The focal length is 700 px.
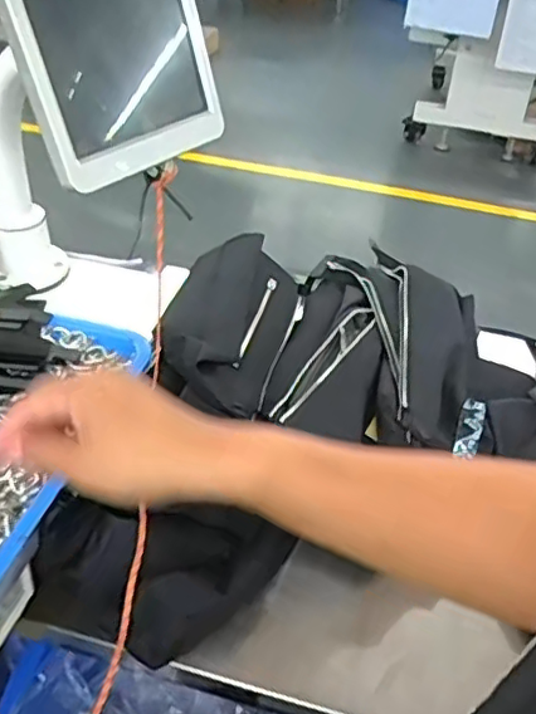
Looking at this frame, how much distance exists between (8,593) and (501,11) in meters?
2.348

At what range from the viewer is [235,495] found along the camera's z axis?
0.401 meters

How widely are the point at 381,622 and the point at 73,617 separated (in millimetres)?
238

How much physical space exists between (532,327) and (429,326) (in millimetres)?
1896

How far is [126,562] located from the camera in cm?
52.2

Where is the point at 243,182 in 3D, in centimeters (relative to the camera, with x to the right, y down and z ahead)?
(-8.9, -63.2, 252.6)

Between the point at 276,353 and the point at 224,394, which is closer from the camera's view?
the point at 224,394

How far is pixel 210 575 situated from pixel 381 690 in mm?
153

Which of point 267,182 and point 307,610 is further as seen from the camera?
point 267,182

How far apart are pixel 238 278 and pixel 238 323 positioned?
0.071 m

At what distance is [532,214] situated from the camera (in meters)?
2.271

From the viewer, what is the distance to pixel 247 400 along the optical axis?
0.610 metres

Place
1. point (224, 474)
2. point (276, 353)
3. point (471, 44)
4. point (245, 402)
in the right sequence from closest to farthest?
point (224, 474) < point (245, 402) < point (276, 353) < point (471, 44)

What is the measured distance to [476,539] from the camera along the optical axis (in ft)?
1.245

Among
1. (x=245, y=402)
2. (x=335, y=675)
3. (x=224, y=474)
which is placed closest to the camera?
(x=224, y=474)

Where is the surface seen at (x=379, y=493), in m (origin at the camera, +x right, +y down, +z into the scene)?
(0.062, 0.075, 0.391)

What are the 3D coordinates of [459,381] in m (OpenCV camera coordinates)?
(0.183, 0.023, 0.662)

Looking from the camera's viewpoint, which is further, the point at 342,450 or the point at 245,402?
the point at 245,402

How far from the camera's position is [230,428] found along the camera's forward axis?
1.363 feet

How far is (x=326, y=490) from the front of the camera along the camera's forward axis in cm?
39.4

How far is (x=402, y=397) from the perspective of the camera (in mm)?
630

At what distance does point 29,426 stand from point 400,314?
40.5cm

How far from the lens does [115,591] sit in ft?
1.734
